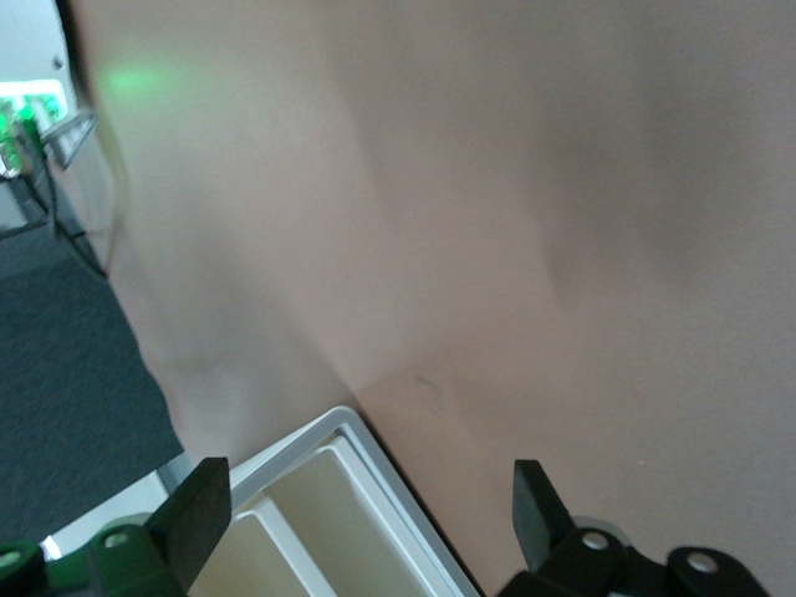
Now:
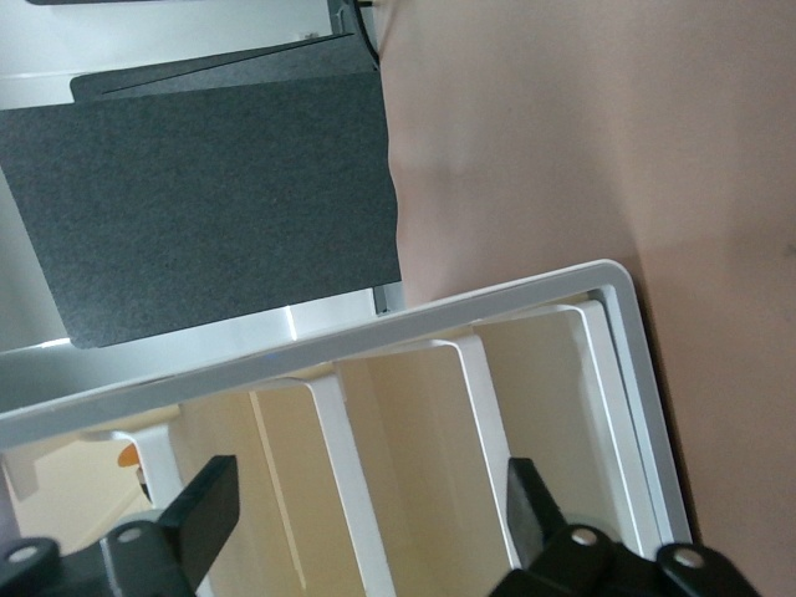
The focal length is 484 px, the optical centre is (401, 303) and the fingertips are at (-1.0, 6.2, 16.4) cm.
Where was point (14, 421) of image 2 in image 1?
out of view
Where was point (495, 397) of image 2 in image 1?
[304, 547]
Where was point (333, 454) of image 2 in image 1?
out of view
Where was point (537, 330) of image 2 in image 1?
[310, 473]
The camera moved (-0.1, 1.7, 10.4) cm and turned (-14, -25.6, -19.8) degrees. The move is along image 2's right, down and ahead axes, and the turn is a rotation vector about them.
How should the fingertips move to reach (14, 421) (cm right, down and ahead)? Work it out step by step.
Match in image 1: out of view, so can't triangulate
Estimated depth ~ 17.2 cm
Right of the camera = (x - centre x) * depth / focal length = (14 - 401) * 17.2 / 484 = -13.8 cm
Down from the camera = (y - centre y) * depth / focal length = (421 - 303) * 17.2 / 484 = 4.2 cm
From the fingertips = (right, down, depth) - fingertips = (-13.8, 4.2, 17.2) - (-1.0, 6.2, 16.4) = (-12.8, -2.0, 0.8) cm
Would the fingertips close on that exact spot? no
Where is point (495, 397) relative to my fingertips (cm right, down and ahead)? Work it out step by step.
Match in image 1: (304, 547)
Lens distortion: small, but there's too little parallax to triangulate reliably
Estimated depth ~ 21.9 cm
Right of the camera = (x - centre x) * depth / focal length = (495 - 401) * 21.9 / 484 = 4.3 cm
Down from the camera = (y - centre y) * depth / focal length = (397 - 303) * 21.9 / 484 = 4.3 cm
From the fingertips = (right, down, depth) - fingertips = (4.3, 4.3, 21.9) - (-1.0, 6.2, 16.4) = (5.3, -1.9, 5.5) cm
Would the fingertips close on that exact spot? no
